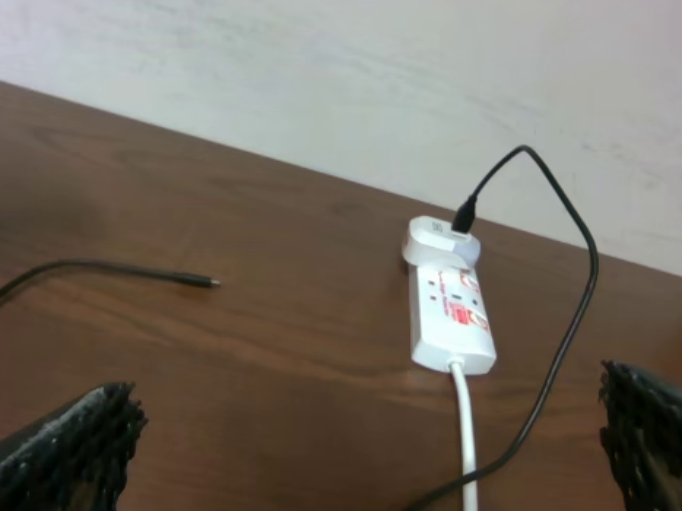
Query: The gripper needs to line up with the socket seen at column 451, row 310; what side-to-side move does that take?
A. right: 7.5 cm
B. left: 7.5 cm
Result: A
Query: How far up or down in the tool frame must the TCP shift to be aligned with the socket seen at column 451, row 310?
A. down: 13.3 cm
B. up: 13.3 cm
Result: A
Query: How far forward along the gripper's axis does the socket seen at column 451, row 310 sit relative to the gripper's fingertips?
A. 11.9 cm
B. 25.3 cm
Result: B
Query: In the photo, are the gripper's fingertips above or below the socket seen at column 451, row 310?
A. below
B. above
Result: A
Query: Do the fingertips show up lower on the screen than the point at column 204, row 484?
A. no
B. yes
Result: A
